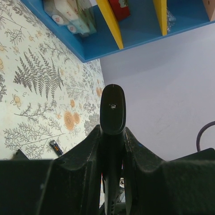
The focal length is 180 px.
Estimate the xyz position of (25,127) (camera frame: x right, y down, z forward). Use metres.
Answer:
(-0.128, 0.031, 0.277)

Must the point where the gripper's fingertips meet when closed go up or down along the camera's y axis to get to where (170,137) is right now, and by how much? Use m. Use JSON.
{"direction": "down", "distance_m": 0.107}

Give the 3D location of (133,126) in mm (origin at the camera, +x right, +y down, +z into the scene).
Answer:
(116, 83, 786)

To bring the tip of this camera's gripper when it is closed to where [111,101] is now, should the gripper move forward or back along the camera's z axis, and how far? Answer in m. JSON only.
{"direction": "back", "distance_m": 0.050}

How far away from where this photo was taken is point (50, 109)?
0.352 meters

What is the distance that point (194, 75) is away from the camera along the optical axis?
2.373ft

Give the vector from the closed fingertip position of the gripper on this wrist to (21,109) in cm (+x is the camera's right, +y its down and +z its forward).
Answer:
(-13.9, -1.6, 12.9)

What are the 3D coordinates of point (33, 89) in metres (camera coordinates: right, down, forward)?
(-0.131, -0.031, 0.317)

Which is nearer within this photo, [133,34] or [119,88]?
[119,88]

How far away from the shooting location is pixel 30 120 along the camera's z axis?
11.48 inches

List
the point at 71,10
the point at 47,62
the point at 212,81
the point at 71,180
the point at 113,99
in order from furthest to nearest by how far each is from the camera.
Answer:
the point at 212,81 → the point at 71,10 → the point at 47,62 → the point at 113,99 → the point at 71,180

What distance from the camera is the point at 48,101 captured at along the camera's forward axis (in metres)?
0.352

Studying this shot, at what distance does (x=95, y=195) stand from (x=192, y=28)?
0.549m

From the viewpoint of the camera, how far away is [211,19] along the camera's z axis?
46.3cm

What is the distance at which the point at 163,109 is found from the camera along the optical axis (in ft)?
2.469

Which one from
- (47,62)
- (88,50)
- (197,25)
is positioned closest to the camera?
(47,62)

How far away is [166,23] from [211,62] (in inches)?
14.37

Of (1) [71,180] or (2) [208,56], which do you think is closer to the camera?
(1) [71,180]

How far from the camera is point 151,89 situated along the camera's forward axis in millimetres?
773

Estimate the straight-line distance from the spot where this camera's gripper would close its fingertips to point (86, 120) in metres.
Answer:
0.363

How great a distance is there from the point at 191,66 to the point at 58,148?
0.649 m

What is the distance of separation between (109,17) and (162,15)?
134 mm

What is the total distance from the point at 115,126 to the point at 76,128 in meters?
0.363

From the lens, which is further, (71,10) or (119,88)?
(71,10)

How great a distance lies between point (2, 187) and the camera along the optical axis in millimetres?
32

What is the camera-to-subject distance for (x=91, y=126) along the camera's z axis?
0.534m

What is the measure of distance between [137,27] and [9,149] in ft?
1.586
